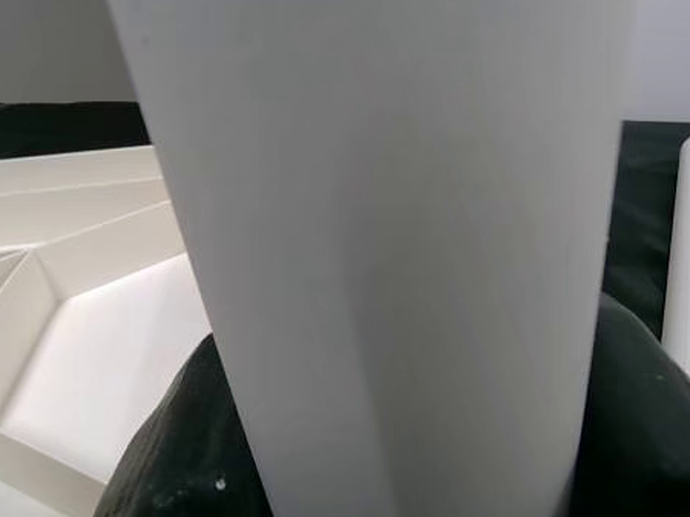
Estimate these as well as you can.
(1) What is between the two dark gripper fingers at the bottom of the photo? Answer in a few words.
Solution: A large pale grey or white object
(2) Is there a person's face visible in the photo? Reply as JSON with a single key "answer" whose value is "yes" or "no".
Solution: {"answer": "no"}
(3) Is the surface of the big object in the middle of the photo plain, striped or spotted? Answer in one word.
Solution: Plain
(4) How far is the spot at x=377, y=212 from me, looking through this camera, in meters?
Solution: 0.055
